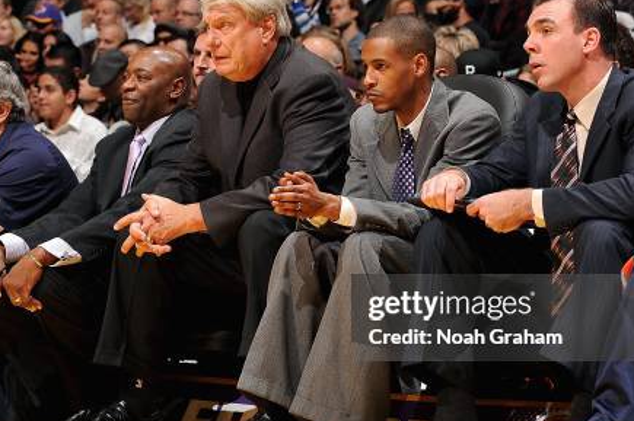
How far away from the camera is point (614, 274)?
807 cm

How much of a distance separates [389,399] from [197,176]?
5.42 ft

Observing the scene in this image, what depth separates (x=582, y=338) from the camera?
816 centimetres

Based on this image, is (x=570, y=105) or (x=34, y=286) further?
(x=34, y=286)

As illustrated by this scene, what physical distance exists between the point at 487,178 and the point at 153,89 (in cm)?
268

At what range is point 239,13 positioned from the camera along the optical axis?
10160 millimetres

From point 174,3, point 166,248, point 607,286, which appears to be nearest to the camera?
point 607,286

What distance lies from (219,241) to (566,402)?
4.49ft

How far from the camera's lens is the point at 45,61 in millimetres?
20041

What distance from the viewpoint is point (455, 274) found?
885 centimetres

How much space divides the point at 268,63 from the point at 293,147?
0.52 meters

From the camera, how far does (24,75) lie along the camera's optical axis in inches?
814

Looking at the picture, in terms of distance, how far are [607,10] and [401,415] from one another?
1.70m

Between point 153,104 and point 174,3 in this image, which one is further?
point 174,3

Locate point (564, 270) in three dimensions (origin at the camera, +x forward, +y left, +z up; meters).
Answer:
(8.50, -0.75, -0.18)

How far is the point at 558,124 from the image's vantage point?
9096mm

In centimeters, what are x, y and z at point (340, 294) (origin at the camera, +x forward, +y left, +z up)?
(903, -7, -27)

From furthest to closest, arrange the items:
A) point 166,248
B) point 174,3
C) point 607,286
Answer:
point 174,3 → point 166,248 → point 607,286

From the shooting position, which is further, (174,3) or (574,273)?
(174,3)

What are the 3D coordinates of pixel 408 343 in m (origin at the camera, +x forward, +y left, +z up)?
(8.90, -0.29, -0.42)

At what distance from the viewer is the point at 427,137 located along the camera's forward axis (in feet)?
31.9

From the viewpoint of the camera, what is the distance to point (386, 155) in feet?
32.5

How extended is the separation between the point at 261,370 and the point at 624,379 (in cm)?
175
